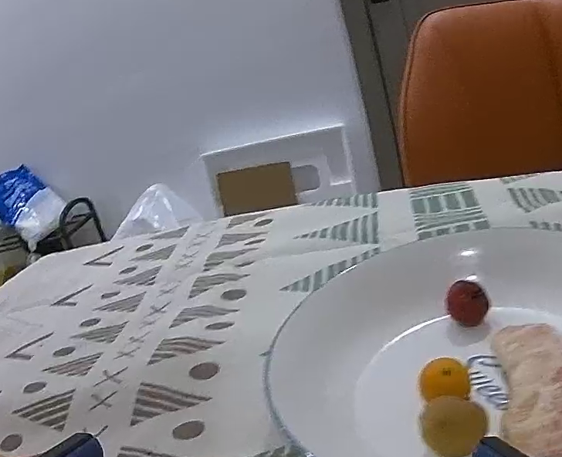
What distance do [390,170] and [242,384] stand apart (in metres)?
1.49

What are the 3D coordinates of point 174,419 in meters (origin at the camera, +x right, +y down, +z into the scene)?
(-0.059, 0.103, 0.299)

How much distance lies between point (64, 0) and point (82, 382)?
1.73 meters

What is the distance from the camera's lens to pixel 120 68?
1790 mm

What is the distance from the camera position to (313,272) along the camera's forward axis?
1.368 feet

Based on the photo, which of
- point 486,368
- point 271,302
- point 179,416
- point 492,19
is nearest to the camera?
point 486,368

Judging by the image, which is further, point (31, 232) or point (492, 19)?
point (31, 232)

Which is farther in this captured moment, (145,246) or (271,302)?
(145,246)

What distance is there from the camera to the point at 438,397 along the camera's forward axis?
223 millimetres

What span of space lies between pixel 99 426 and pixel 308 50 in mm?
1506

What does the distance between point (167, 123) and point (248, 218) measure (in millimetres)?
1346

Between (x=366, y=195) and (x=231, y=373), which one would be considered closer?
(x=231, y=373)

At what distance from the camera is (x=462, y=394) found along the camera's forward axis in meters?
0.23

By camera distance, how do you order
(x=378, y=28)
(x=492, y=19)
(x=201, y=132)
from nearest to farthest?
(x=492, y=19), (x=378, y=28), (x=201, y=132)

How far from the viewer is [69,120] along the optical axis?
1.89 meters

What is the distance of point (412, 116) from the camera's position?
0.68 meters

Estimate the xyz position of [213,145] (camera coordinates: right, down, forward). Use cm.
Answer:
(-21.5, -26.8, 183.1)

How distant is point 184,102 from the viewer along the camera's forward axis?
1.79m

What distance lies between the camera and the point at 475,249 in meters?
0.32

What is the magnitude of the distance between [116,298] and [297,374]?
10.08 inches

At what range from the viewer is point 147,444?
0.29 metres

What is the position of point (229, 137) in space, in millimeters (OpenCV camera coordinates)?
(-161, -289, 1811)

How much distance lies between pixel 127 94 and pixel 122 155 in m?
0.21
